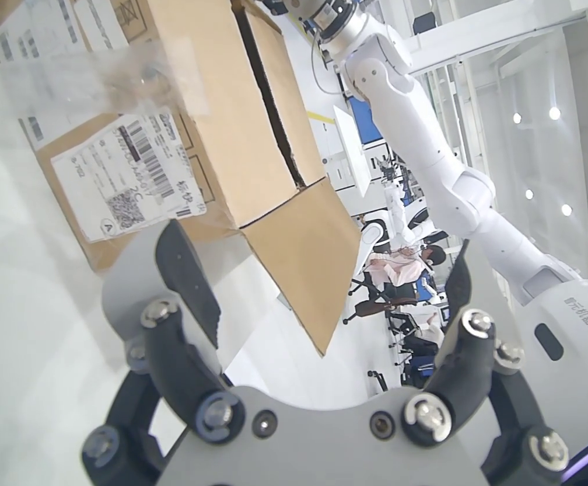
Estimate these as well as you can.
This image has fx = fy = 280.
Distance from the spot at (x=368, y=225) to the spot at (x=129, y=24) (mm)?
around 2046 mm
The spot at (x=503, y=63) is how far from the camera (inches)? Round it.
around 186 in
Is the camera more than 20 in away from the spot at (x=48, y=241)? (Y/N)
N
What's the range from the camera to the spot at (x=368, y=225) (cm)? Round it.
around 211 cm
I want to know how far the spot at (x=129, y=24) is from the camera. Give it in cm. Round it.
around 18 cm
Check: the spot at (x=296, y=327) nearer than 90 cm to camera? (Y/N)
N
